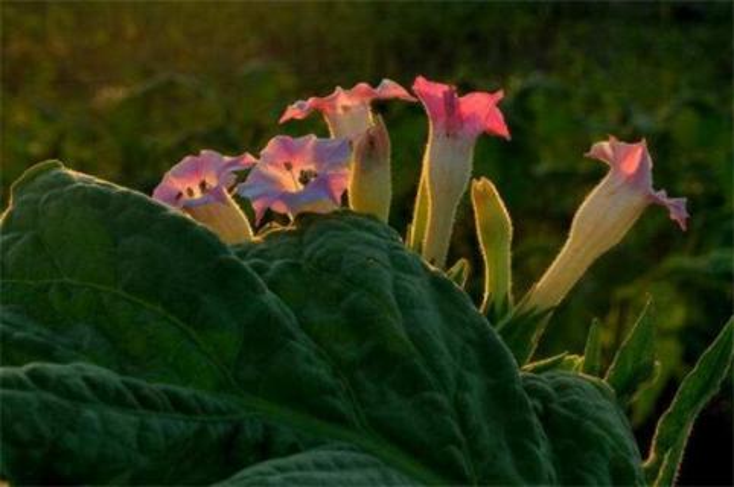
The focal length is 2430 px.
Could you tell me how long the flower cluster is in the real world?
Answer: That's around 133mm.
distance from the long flower tube at pixel column 448, row 160 to the flower cluster at pixel column 437, row 186?
Answer: Approximately 7mm.
What's the minimum gripper opening that fits around the long flower tube at pixel column 448, row 160?
Answer: Around 13mm, I'd say.
